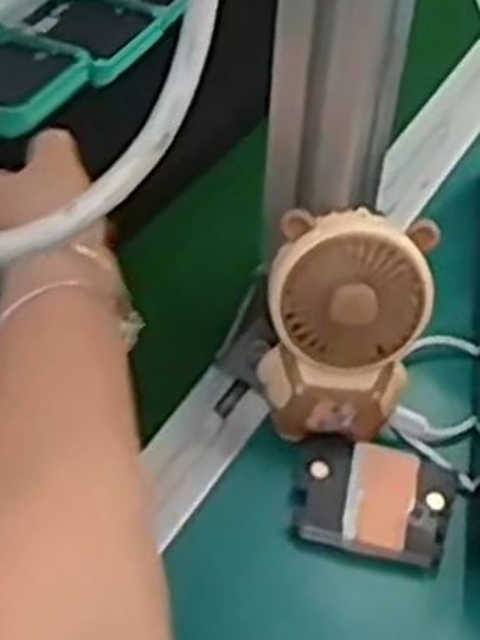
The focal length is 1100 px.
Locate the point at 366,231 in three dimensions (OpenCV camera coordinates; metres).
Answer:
(0.052, -0.037, 0.459)

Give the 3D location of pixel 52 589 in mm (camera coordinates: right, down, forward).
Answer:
(-57, 81, 329)

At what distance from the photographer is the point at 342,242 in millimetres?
463

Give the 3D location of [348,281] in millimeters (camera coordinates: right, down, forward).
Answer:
(46, -16, 466)

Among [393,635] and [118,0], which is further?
[118,0]

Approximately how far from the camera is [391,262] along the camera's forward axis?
460mm

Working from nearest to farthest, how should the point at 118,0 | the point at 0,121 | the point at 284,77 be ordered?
the point at 284,77
the point at 0,121
the point at 118,0

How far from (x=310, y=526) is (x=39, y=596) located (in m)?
0.175

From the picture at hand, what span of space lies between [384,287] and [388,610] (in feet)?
0.460

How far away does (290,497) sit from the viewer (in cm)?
49.5

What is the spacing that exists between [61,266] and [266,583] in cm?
16.3

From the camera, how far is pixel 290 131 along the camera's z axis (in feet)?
1.519

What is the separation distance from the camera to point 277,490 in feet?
1.625

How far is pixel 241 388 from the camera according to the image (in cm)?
54.6

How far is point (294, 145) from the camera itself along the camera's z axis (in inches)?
18.32

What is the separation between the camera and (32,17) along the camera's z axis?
67.6 cm

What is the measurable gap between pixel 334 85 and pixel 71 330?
0.472ft

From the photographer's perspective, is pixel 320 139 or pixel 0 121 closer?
pixel 320 139

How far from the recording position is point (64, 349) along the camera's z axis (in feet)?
1.321

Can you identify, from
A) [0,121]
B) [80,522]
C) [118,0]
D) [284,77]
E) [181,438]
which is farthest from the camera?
[118,0]

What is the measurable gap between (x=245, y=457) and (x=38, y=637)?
0.193 m

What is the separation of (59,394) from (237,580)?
138mm

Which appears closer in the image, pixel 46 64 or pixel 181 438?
pixel 181 438
